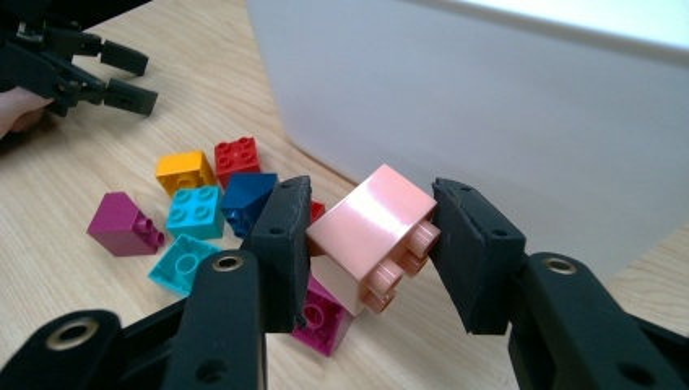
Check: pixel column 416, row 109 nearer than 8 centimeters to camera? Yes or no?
no
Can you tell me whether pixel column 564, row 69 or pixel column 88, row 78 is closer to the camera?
Pixel column 564, row 69, it seems.
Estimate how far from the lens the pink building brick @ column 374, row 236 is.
Depth: 9.4 centimeters.
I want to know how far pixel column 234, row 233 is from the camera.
About 23.4 centimeters from the camera.
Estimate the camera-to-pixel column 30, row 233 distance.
It's roughly 25.7 centimeters from the lens.
